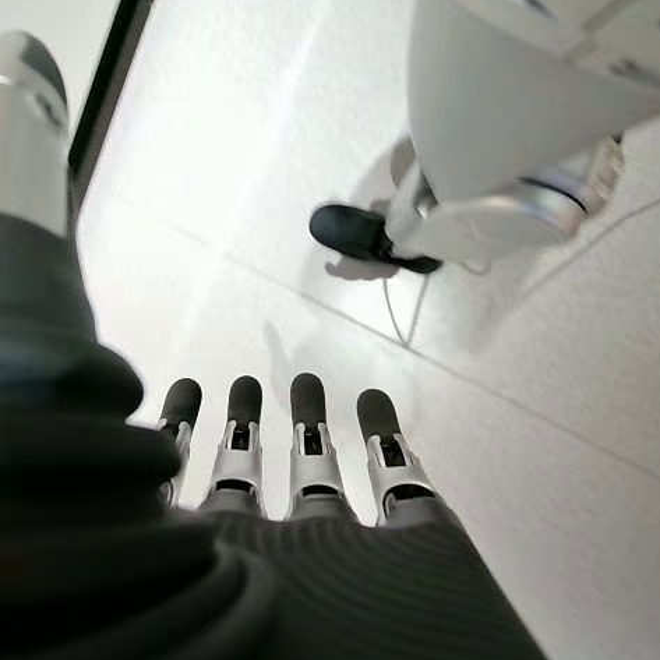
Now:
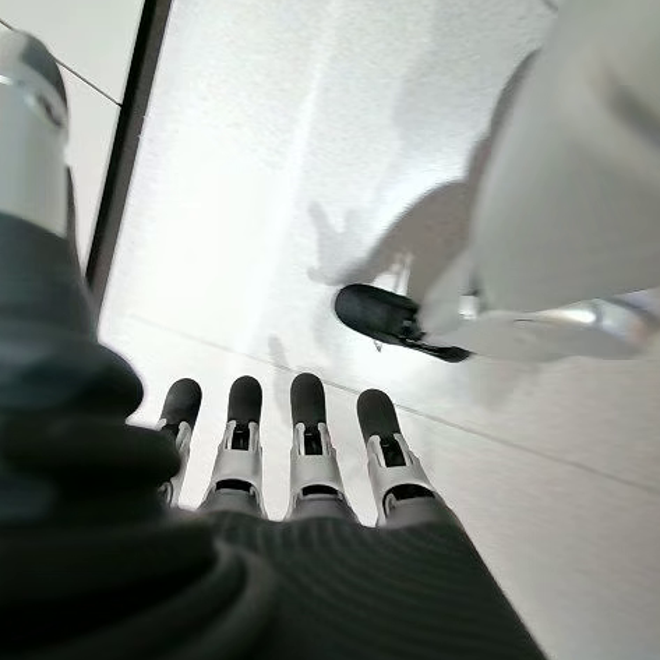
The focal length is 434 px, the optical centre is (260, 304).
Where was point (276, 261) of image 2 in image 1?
[268, 164]
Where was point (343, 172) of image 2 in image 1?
[350, 80]
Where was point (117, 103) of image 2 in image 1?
out of view
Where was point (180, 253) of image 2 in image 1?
[175, 140]
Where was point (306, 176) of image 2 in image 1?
[312, 79]
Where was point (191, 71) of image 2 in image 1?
out of view
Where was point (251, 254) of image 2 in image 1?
[245, 153]
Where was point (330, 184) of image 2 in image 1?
[334, 91]
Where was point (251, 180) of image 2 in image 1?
[257, 74]
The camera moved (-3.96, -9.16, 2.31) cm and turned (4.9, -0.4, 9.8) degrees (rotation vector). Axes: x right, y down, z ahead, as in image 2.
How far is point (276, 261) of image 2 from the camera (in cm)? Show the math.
In image 1: (268, 164)
Lens distortion: small
With the camera's turn undone = (268, 164) rotated by (-4.9, 0.4, -9.8) degrees = (251, 204)
Shift in y = 204 − 261 = -57 px
Pixels from centre = 204 − 304 = -100 px
Depth = (focal length × move down − pixels from centre × move ahead) / shift = (434 × (-9.16) − (-100) × 2.31) / (-57) = (-3975.44 − (-231)) / (-57) = -3744.44 / (-57) = 65.7 cm
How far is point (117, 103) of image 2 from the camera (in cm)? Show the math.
In image 1: out of view, so can't triangulate
Estimated depth ≈ 60.6 cm
